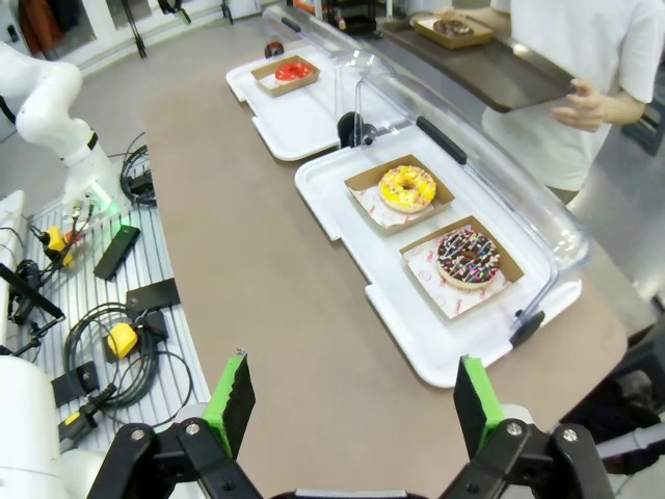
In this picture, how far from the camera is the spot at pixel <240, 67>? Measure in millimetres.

925mm from the camera.

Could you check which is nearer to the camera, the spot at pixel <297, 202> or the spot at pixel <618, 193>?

The spot at pixel <297, 202>, I think.

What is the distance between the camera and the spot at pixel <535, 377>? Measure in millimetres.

Estimated at 453mm.

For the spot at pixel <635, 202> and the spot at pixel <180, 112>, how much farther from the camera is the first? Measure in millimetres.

by 836mm

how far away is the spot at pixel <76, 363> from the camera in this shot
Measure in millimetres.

Around 654mm.

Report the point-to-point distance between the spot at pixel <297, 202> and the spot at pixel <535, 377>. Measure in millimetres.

Approximately 477mm.

